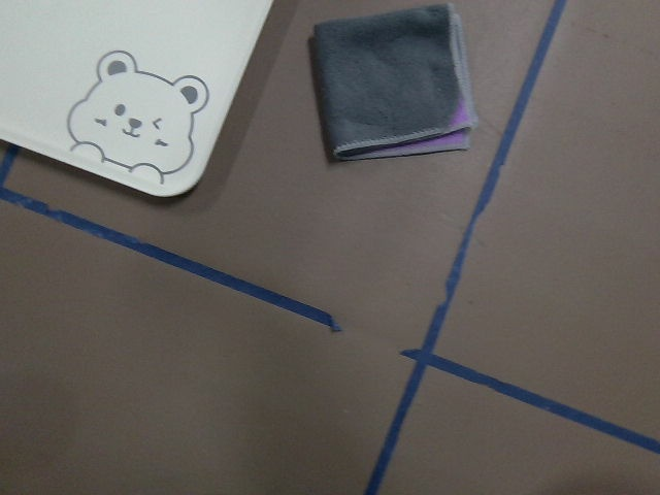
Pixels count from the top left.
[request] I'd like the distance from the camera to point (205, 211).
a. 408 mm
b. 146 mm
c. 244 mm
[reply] a
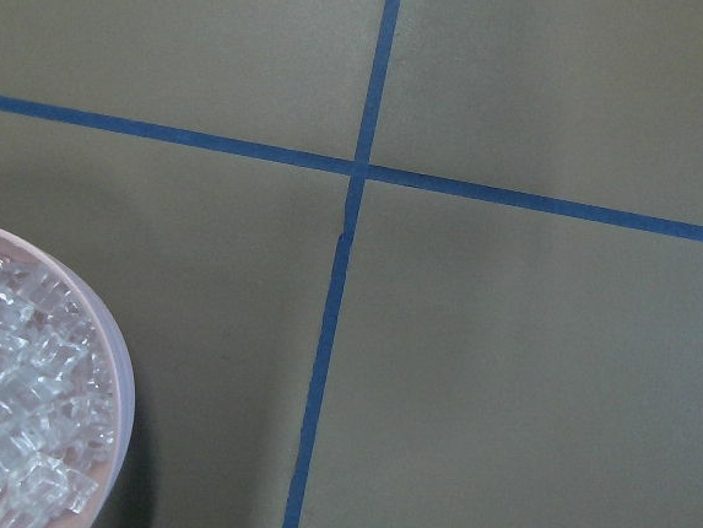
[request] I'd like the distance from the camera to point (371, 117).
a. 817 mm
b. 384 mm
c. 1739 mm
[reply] b
